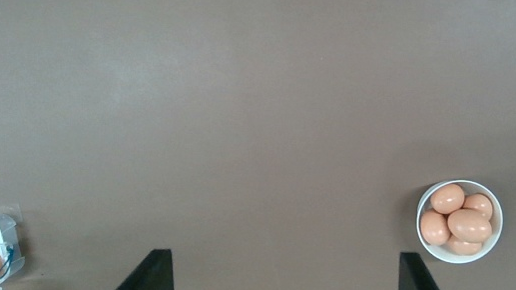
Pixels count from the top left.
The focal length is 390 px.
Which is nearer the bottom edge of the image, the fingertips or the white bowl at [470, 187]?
The fingertips are nearer the bottom of the image than the white bowl at [470, 187].
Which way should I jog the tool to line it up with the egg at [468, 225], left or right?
Right for the egg at [468, 225].
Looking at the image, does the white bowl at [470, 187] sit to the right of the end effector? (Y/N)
Y
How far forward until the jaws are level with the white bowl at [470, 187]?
Something like 14.6 inches.
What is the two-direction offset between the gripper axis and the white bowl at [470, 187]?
Go 9.2 inches right and 3.1 inches down.
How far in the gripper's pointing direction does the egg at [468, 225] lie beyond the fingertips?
12.8 inches more.
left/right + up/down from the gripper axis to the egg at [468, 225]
Move the gripper 8.5 inches right and 4.6 inches down.
